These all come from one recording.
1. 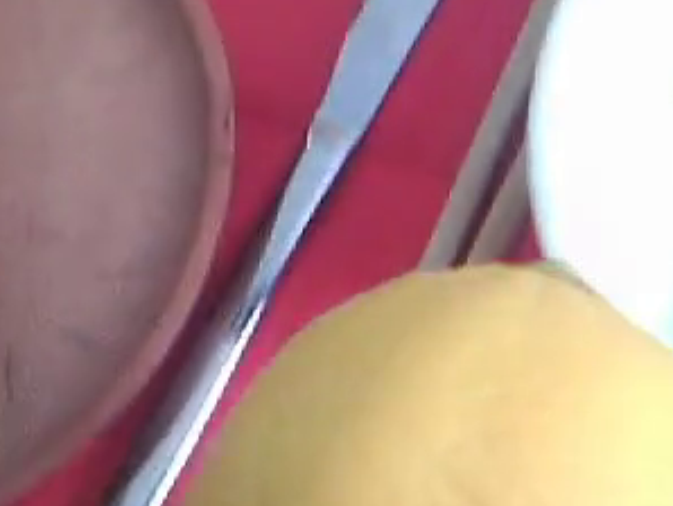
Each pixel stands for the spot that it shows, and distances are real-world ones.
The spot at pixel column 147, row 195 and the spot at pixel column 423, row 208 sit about 5.7 cm from each other.
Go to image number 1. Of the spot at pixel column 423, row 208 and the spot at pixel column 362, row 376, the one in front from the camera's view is the spot at pixel column 362, row 376.
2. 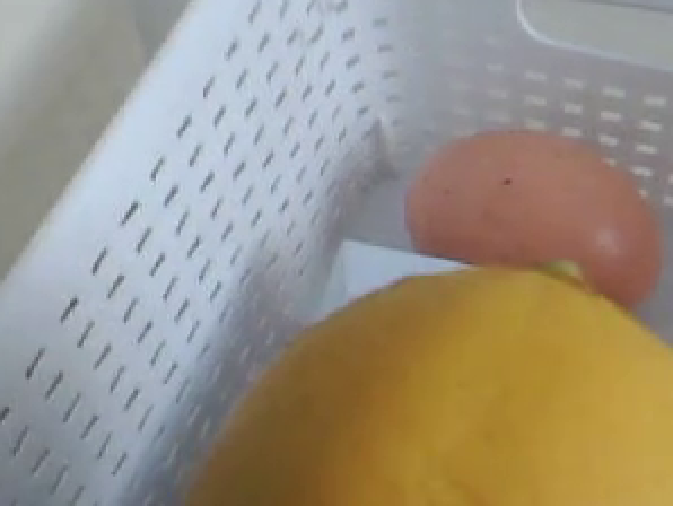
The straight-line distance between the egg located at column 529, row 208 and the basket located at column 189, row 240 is 6.9 cm.
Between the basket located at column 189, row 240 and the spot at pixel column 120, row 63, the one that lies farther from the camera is the spot at pixel column 120, row 63.
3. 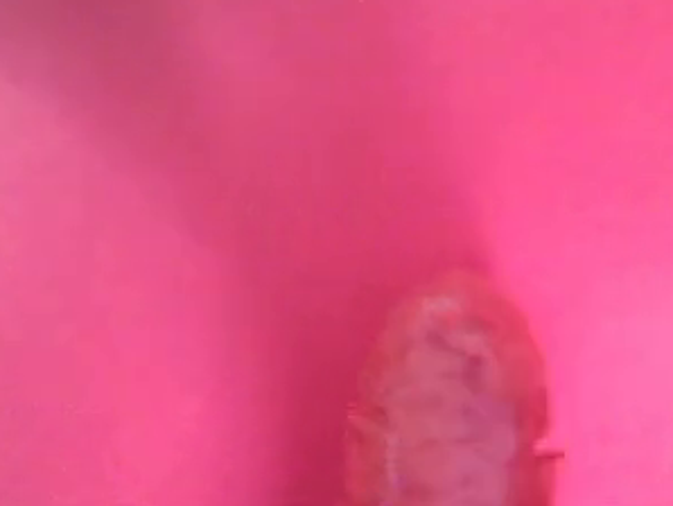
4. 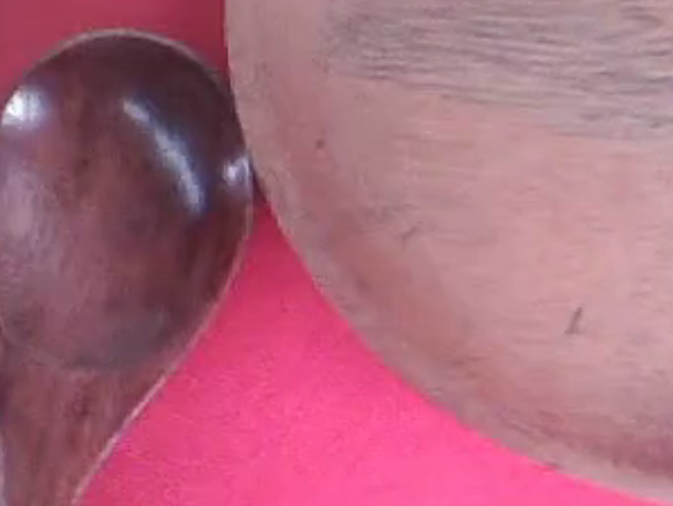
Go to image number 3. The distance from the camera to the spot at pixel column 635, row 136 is 15.1 cm.
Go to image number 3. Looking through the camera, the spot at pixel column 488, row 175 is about 15.6 cm away.
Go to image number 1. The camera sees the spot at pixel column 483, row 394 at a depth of 8.7 cm.
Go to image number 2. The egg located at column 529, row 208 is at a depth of 22.7 cm.
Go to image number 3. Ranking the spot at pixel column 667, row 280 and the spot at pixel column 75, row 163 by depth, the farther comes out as the spot at pixel column 75, row 163.
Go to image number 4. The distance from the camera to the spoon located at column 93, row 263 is 17.0 cm.
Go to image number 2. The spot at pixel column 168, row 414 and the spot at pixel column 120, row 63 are 9.0 cm apart.
